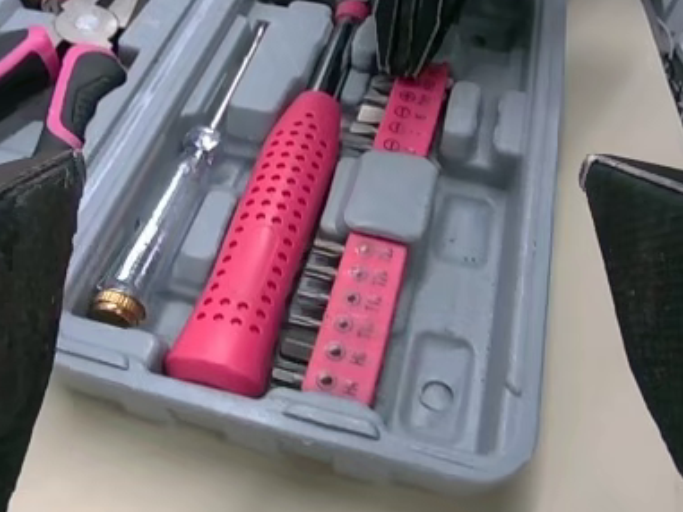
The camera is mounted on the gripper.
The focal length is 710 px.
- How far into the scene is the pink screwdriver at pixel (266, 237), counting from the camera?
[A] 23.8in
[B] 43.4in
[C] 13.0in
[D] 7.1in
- [D] 7.1in
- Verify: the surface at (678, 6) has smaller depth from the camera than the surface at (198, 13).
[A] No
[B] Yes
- [A] No
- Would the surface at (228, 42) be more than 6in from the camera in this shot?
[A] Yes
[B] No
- [A] Yes
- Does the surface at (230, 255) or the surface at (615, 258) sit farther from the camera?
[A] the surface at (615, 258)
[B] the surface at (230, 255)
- [B] the surface at (230, 255)
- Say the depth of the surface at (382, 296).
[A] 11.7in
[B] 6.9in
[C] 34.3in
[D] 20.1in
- [B] 6.9in
